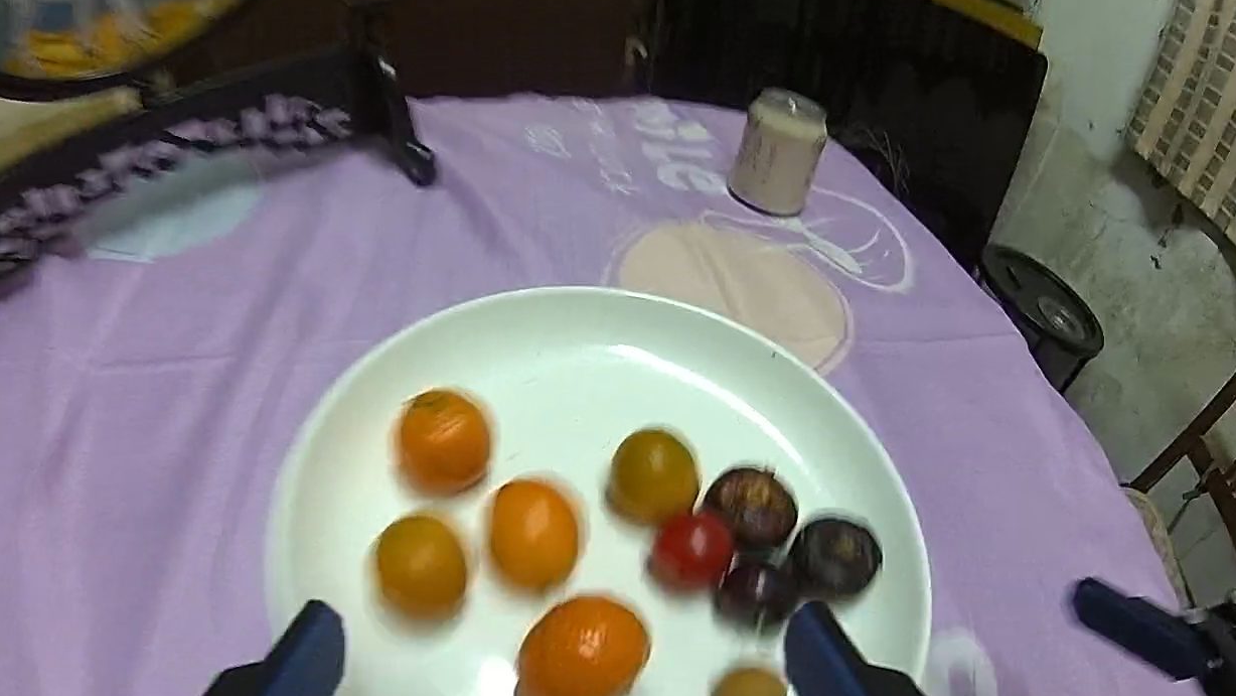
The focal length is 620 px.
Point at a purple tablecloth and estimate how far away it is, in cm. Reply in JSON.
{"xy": [59, 504], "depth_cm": 22.1}
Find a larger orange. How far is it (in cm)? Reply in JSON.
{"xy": [585, 652], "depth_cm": 16.2}
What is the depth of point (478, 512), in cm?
24.7
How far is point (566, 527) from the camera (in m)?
0.216
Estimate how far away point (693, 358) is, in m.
0.300
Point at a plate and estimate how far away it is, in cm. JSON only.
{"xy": [563, 342], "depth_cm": 29.9}
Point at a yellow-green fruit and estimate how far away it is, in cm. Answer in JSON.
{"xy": [653, 475], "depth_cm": 23.3}
